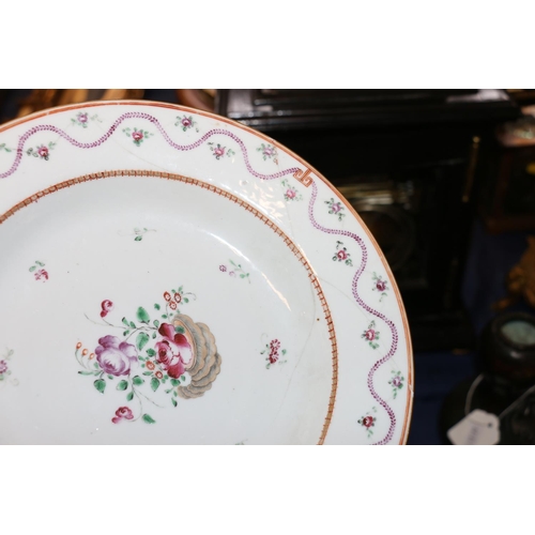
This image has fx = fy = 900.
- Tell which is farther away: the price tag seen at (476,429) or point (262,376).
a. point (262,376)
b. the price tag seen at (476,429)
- b
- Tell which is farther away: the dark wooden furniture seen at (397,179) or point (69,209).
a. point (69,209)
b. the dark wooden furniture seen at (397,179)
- b
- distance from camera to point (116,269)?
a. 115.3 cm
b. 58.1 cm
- b
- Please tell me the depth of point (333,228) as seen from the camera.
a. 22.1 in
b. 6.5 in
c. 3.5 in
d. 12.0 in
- a
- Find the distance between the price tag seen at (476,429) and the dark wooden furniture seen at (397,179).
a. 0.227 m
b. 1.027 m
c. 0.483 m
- a
